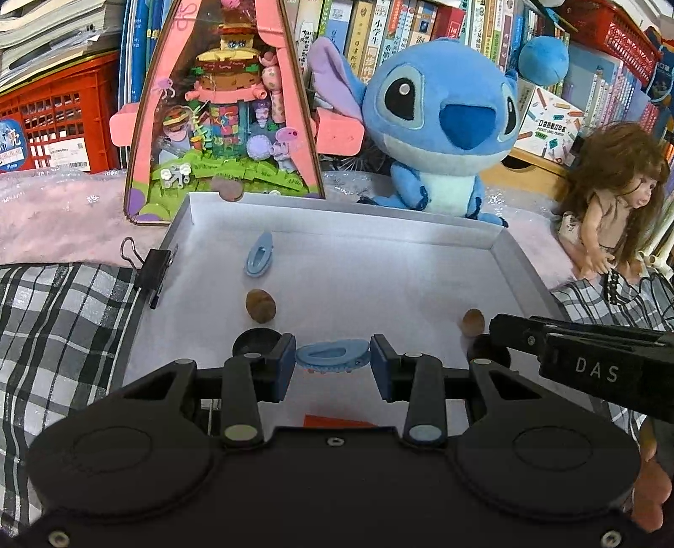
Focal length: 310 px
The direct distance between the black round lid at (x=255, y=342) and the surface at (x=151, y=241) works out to 13.4 centimetres.
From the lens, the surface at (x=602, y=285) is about 31.1 centimetres away.
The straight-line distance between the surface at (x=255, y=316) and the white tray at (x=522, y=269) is 23.4 centimetres.
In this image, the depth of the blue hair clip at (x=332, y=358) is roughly 14.1 centimetres.
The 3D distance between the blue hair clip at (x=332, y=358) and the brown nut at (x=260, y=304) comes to 6.6 centimetres.
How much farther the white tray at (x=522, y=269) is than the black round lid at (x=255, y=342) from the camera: 8.1 centimetres.
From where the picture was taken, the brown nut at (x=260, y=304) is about 18.6 centimetres away.
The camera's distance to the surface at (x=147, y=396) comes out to 7.1 centimetres.
